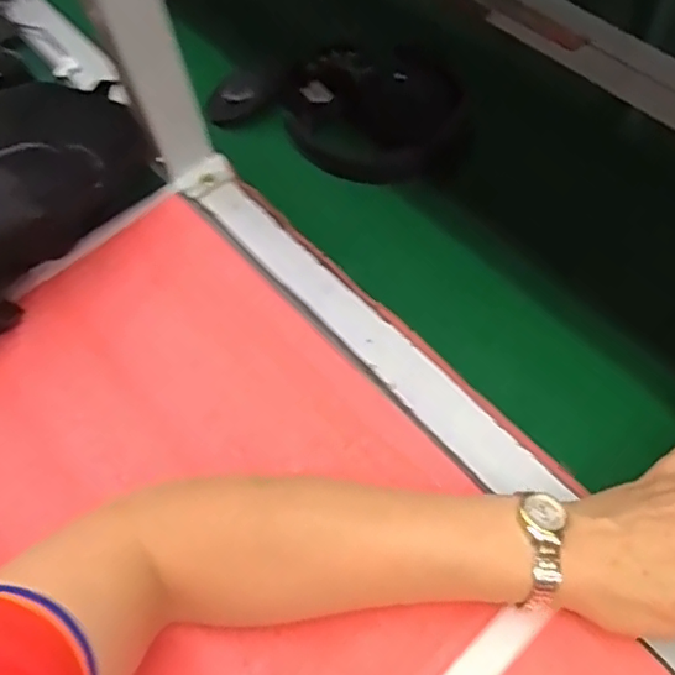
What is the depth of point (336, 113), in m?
0.577
